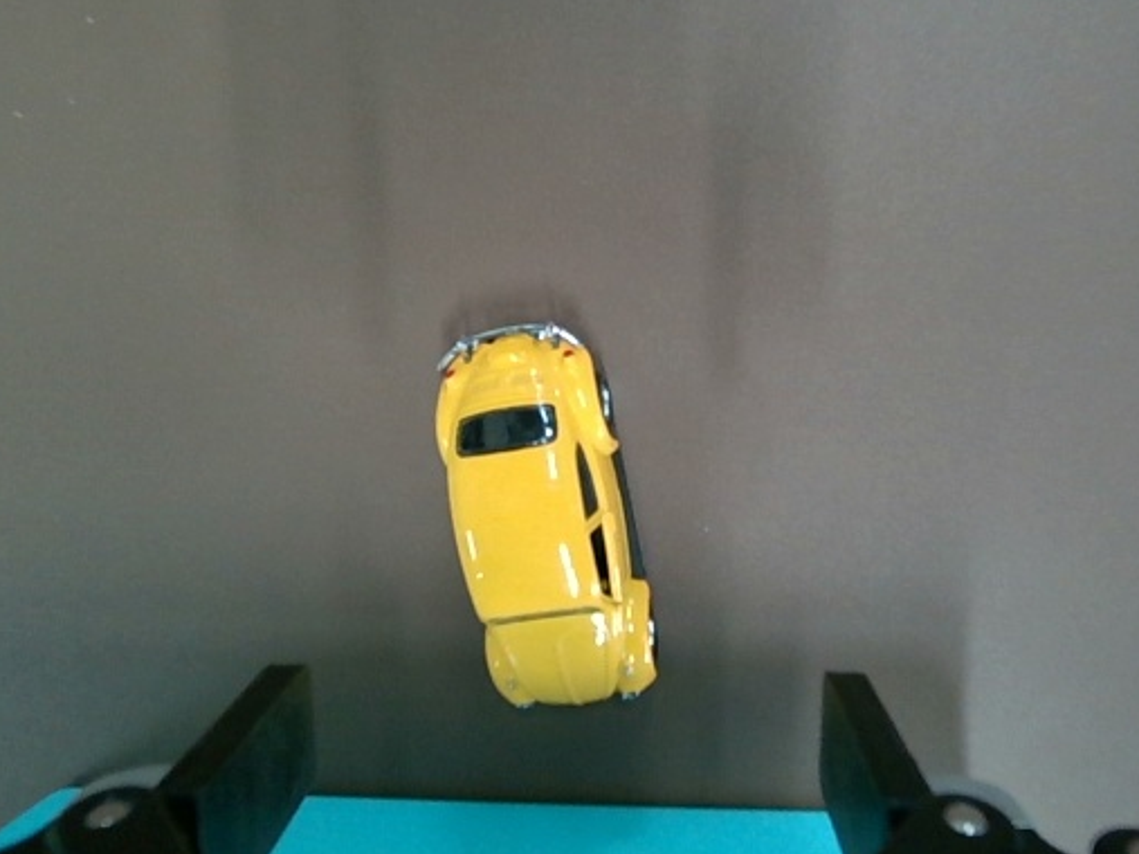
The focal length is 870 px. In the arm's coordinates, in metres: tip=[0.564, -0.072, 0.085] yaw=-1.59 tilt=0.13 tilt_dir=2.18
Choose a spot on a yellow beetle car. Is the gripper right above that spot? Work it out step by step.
Yellow beetle car: pixel (549, 551)
Spot straight below the gripper: (615, 552)
Error right in the picture ≈ -0.015 m
Error up in the picture ≈ 0.004 m
Picture right, in the arm's axes = (cos(yaw), sin(yaw)) = (cos(-1.59), sin(-1.59)) = (-0.019, -1.000)
Picture up, in the arm's axes = (-sin(yaw), cos(yaw)) = (1.000, -0.019)
Move = error right × picture right + error up × picture up = -0.015 × (-0.019, -1.000) + 0.004 × (1.000, -0.019) = (0.004, 0.015) m
Goal = tip + move = (0.564, -0.072) + (0.004, 0.015) = (0.568, -0.057) m
Length of the move = √(0.004² + 0.015²) = 0.016 m
Lined up (within 0.02 m)? 0.016 < 0.02, so yes
